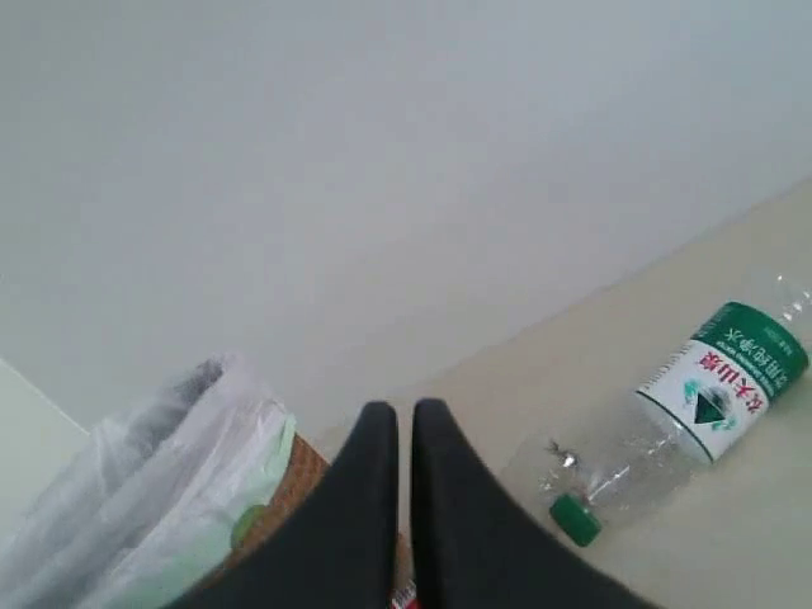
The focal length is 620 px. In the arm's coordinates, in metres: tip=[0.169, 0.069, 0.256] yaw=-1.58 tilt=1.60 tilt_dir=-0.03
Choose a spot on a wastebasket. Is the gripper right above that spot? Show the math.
Wastebasket: pixel (273, 503)
Spot straight below the gripper: below the picture
Offset right in the picture ≈ -0.220 m
Offset up in the picture ≈ 0.279 m
Picture right, in the arm's axes = (cos(yaw), sin(yaw)) = (cos(-1.58), sin(-1.58)) = (-0.009, -1.000)
Picture up, in the arm's axes = (-sin(yaw), cos(yaw)) = (1.000, -0.009)
Move = offset right × picture right + offset up × picture up = -0.220 × (-0.009, -1.000) + 0.279 × (1.000, -0.009) = (0.281, 0.217) m
New position = tip + move = (0.169, 0.069) + (0.281, 0.217) = (0.450, 0.286) m
Distance to move = √(0.281² + 0.217²) = 0.355 m
Lined up (within 0.02 m)? 0.355 ≥ 0.02, so no
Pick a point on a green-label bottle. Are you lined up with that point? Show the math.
Green-label bottle: pixel (711, 400)
Spot straight below the gripper: below the picture
Offset right in the picture ≈ 0.069 m
Offset up in the picture ≈ 0.251 m
Picture right, in the arm's axes = (cos(yaw), sin(yaw)) = (cos(-1.58), sin(-1.58)) = (-0.009, -1.000)
Picture up, in the arm's axes = (-sin(yaw), cos(yaw)) = (1.000, -0.009)
Move = offset right × picture right + offset up × picture up = 0.069 × (-0.009, -1.000) + 0.251 × (1.000, -0.009) = (0.250, -0.071) m
New position = tip + move = (0.169, 0.069) + (0.250, -0.071) = (0.419, -0.002) m
Distance to move = √(0.250² + (-0.071)²) = 0.260 m
Lined up (within 0.02 m)? 0.260 ≥ 0.02, so no
